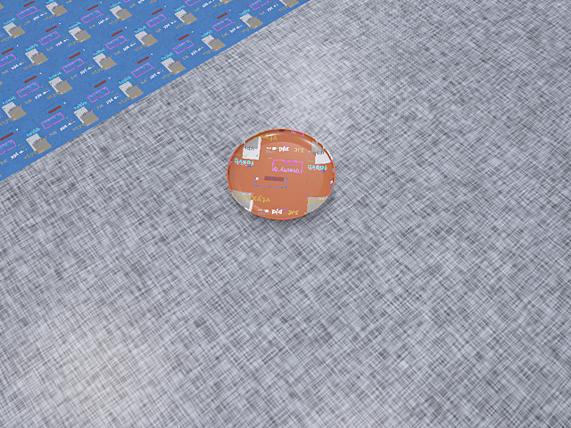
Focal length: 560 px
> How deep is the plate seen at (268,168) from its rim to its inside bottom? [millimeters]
10 millimeters
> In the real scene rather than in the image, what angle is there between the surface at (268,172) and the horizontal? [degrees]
0°
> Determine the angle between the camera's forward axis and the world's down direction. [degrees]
29°
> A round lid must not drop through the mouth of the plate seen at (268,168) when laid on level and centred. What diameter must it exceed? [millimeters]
143 millimeters
